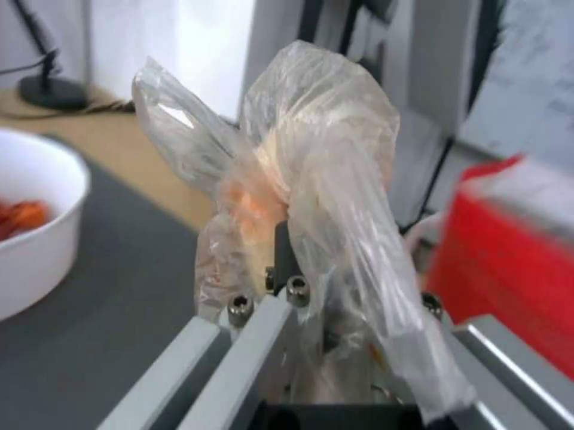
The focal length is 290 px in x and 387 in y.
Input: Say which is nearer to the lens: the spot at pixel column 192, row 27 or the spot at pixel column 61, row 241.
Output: spot at pixel column 61, row 241
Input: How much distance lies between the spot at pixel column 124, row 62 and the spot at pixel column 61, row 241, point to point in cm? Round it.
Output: 66
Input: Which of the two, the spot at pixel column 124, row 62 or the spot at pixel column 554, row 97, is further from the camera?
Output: spot at pixel column 554, row 97
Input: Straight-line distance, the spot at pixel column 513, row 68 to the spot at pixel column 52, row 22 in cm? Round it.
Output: 276
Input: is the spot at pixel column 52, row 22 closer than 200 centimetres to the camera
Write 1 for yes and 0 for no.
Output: 1
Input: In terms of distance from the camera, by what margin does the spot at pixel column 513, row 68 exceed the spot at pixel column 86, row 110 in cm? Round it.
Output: 144
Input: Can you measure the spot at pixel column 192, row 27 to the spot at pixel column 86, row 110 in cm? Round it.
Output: 33
